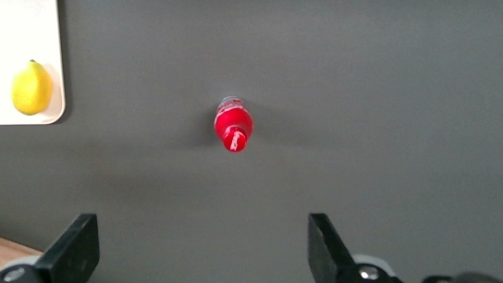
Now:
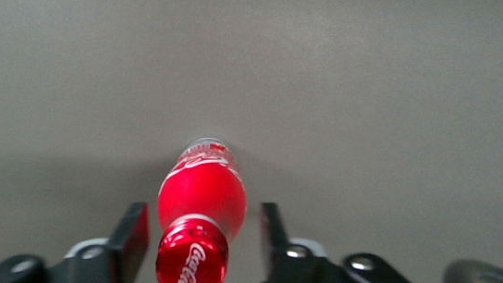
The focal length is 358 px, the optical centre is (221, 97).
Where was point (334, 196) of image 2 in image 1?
[301, 120]
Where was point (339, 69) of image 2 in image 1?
[298, 51]
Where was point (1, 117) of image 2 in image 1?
[119, 97]
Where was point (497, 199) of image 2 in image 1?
[391, 113]
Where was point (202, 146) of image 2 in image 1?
[229, 101]
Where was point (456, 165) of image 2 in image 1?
[367, 96]
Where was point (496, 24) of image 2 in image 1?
[385, 16]
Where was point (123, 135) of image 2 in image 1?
[185, 99]
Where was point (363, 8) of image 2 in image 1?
[309, 16]
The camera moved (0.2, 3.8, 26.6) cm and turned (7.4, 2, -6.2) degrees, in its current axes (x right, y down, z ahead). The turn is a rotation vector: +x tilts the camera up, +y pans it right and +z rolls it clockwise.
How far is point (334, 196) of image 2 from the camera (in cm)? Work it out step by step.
Match in image 1: (301, 120)
Lens distortion: small
With the camera's turn undone = (301, 120) rotated by (-7.4, -2, 6.2) degrees = (284, 175)
Shift in x = 284 - 334 = -50 px
Pixels from centre = 284 - 221 = 63 px
Depth = (focal length × move right - pixels from centre × move ahead) / shift = (358 × 0.2 - 63 × 26.6) / (-50) = (71.6 - 1675.8) / (-50) = -1604.2 / (-50) = 32.1 cm
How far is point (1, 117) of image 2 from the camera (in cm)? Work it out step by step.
Match in image 1: (119, 97)
Lens distortion: small
With the camera's turn undone = (119, 97) rotated by (-7.4, -2, 6.2) degrees = (103, 132)
Shift in x = 103 - 1 = 102 px
Pixels from centre = 103 - 221 = -118 px
Depth = (focal length × move right - pixels from centre × move ahead) / shift = (358 × 0.2 - (-118) × 26.6) / 102 = (71.6 - (-3138.8)) / 102 = 3210.4 / 102 = 31.5 cm
